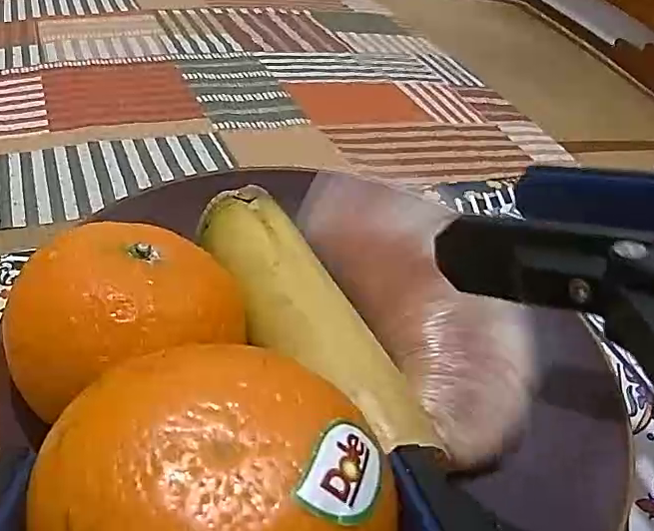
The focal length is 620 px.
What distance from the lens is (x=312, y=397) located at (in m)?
0.101

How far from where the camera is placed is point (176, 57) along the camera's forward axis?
813 millimetres

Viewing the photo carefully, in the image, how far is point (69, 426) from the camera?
0.301 feet

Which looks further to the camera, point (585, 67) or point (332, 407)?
point (585, 67)

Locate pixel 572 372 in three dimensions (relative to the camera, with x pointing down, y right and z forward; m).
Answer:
(0.035, 0.086, 0.197)

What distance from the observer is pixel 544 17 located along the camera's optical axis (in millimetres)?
1484

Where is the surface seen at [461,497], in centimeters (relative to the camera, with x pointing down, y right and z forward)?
(3.8, 2.4, 9.6)

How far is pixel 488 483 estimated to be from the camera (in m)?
0.171

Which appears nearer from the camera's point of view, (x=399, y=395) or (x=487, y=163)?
(x=399, y=395)

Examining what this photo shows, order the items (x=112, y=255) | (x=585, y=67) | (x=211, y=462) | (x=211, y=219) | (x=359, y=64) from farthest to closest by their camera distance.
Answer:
(x=585, y=67) → (x=359, y=64) → (x=211, y=219) → (x=112, y=255) → (x=211, y=462)

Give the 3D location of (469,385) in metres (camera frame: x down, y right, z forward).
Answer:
(0.036, 0.044, 0.182)

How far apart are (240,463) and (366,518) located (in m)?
0.022

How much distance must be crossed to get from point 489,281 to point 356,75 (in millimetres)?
789

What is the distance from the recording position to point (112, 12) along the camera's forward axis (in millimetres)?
917

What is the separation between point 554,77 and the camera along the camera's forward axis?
3.667ft

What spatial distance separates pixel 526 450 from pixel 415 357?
47 millimetres

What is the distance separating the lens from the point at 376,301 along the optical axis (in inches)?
7.81

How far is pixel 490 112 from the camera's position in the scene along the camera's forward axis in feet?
2.924

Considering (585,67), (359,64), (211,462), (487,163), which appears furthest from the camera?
(585,67)

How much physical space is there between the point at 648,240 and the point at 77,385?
4.99 inches

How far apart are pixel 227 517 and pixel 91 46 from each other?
863 mm

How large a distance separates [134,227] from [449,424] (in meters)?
0.103

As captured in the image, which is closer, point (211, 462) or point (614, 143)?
point (211, 462)
